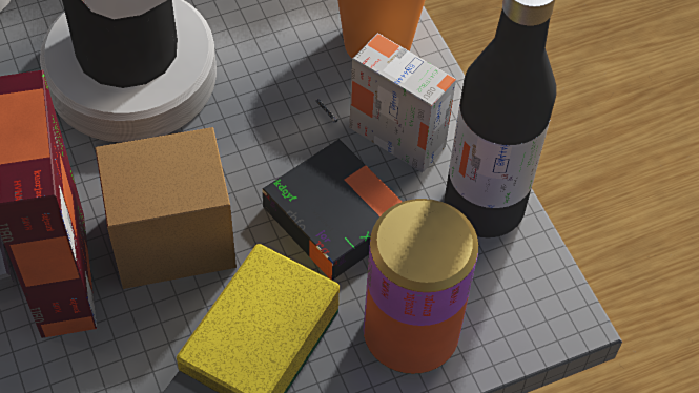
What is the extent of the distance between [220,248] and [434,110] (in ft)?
0.58

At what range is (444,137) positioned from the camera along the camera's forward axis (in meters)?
0.93

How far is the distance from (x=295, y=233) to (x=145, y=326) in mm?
122

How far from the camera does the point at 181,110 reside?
0.93 meters

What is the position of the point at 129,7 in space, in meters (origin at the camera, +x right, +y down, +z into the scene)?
(-0.145, -0.124, 0.831)

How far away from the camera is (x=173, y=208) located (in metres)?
0.81

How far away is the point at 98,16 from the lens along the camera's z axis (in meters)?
0.86

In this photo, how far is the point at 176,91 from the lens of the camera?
926 mm

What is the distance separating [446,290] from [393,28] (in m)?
0.27

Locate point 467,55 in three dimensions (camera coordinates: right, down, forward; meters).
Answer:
(0.187, -0.224, 1.995)

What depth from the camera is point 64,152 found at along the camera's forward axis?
32.49 inches

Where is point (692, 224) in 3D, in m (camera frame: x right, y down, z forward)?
(0.500, 0.041, 1.833)

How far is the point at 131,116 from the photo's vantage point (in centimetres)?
91.5

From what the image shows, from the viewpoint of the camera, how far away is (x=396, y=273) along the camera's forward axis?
29.42 inches

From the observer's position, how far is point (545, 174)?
6.146 ft
